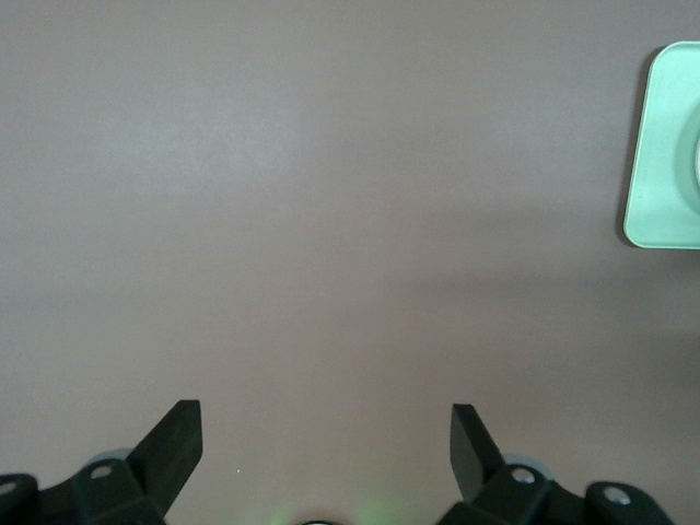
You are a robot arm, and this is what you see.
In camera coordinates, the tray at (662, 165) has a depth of 22.6 inches.
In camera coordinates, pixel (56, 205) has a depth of 23.5 inches.
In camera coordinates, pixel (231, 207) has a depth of 23.4 inches.
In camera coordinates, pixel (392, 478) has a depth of 26.8 inches.
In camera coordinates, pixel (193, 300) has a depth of 24.5 inches.
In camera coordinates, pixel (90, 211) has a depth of 23.5 inches.
